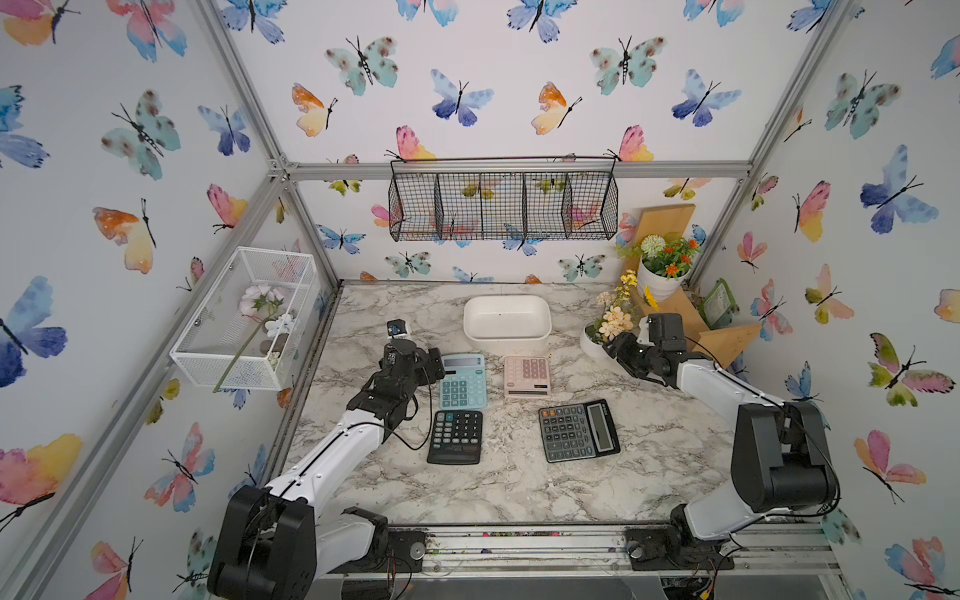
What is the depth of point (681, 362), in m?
0.659
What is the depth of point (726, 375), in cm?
59.3
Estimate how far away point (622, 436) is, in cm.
90.8
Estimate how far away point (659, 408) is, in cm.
95.9
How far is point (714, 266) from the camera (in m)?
1.178
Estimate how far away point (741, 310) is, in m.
1.034
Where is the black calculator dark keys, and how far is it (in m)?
(454, 437), 0.882 m
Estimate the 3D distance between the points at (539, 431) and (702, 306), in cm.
71.0
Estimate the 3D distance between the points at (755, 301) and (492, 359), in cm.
70.5
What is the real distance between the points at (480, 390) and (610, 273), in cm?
58.5
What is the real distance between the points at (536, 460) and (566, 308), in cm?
48.1
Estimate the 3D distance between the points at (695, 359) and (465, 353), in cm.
58.5
